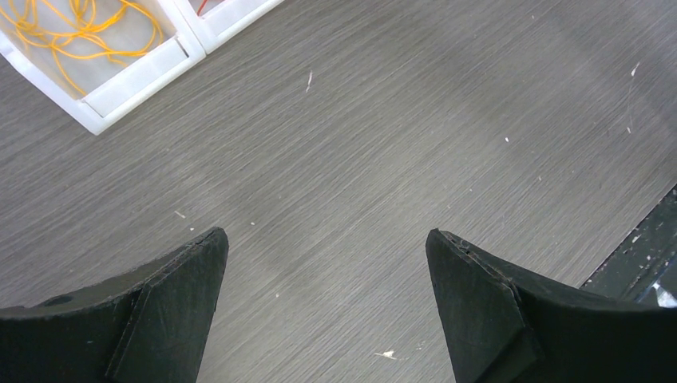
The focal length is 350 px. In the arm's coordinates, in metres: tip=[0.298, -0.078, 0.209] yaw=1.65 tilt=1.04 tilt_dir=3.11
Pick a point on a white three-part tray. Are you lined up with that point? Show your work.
White three-part tray: at (118, 87)
Spot straight below the gripper: (297, 242)
Gap right in the image ≈ -0.158 m
Gap up in the image ≈ 0.129 m
Image right, in the arm's axes = (cos(yaw), sin(yaw)) = (cos(1.65), sin(1.65)) = (-0.079, 0.997)
Image up, in the arm's axes = (-sin(yaw), cos(yaw)) = (-0.997, -0.079)
Move = gap right × image right + gap up × image up = -0.158 × (-0.079, 0.997) + 0.129 × (-0.997, -0.079) = (-0.116, -0.168) m
New position = tip + move = (0.298, -0.078) + (-0.116, -0.168) = (0.182, -0.246) m
Length of the move = √((-0.116)² + (-0.168)²) = 0.204 m
Lined up (within 0.02 m)? 0.204 ≥ 0.02, so no
